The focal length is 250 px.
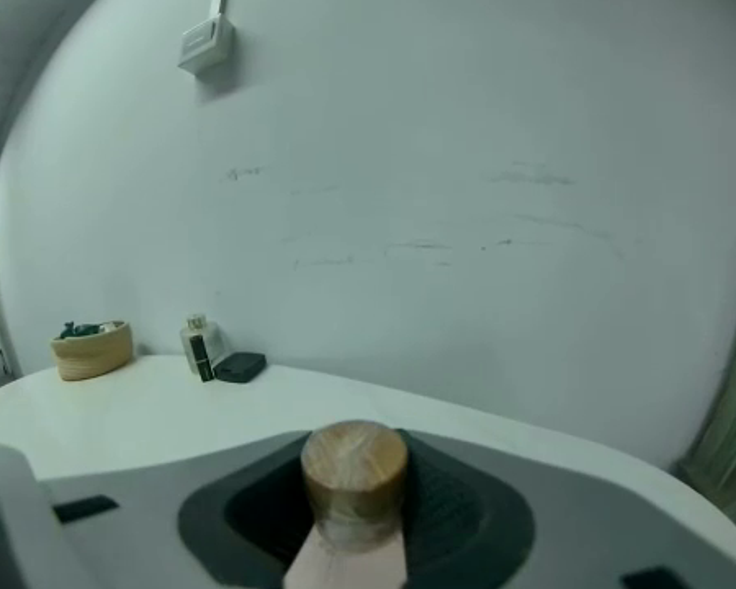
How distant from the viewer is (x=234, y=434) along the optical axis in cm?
22.6

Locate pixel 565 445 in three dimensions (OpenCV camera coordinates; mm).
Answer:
(200, 148, 187)

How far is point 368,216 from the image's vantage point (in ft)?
1.07

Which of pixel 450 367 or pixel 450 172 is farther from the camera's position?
pixel 450 367

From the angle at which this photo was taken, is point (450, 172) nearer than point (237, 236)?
Yes

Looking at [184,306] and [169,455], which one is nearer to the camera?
[169,455]

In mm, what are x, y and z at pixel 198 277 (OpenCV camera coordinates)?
(-303, -34, 387)

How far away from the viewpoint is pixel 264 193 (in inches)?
13.41

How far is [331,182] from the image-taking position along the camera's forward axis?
1.062ft

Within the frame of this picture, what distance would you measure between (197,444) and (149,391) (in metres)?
0.18

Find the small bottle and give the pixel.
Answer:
[352,485]

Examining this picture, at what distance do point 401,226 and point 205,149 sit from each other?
0.35m

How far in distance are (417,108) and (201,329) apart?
1.518 ft

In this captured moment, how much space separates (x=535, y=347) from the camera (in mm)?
323

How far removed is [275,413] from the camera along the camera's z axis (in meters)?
0.27

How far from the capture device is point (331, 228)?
0.34 m

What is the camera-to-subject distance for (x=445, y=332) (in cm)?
34.1

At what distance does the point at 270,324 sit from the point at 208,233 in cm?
19.2
